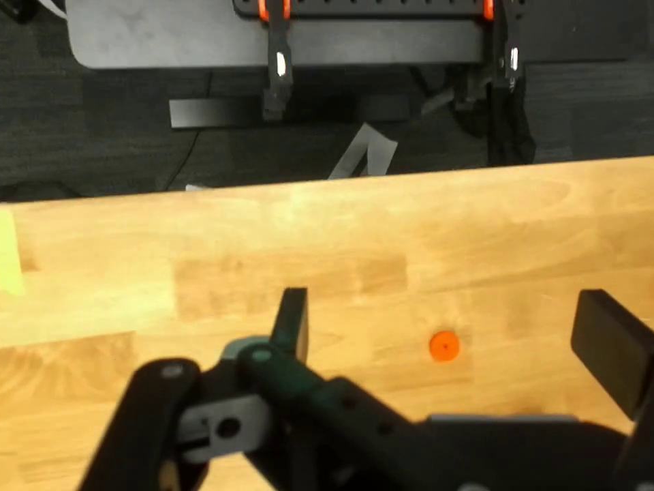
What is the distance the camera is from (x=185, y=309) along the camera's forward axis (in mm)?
570

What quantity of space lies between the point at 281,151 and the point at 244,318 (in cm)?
86.8

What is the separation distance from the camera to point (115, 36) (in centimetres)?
48.0

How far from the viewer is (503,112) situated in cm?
130.7

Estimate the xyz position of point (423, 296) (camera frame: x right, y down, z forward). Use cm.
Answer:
(11.8, 6.3, 60.6)

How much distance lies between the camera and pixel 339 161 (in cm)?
139.7

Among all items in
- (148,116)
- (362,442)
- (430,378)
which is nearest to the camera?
(362,442)

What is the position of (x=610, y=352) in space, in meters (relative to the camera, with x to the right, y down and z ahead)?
(0.078, 0.030, 0.135)

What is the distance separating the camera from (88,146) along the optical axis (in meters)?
1.309

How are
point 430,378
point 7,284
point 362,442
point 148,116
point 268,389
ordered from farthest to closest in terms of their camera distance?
point 148,116, point 430,378, point 7,284, point 268,389, point 362,442

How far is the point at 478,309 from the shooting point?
2.027 ft

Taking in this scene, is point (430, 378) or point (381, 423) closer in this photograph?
point (381, 423)

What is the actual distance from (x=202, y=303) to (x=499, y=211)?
1.229 feet

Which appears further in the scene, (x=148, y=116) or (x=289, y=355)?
(x=148, y=116)

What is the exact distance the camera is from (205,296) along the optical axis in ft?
1.879

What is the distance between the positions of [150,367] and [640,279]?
0.711 metres

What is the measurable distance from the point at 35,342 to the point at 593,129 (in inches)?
60.10

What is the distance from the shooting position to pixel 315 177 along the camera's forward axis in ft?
4.581

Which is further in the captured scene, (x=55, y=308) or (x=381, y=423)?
(x=55, y=308)

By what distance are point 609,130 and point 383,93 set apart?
0.712m

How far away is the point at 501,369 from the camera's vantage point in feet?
2.059

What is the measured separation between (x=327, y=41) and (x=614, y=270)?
0.469 metres

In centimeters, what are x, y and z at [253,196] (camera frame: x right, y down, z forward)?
(-8.3, -5.6, 57.3)
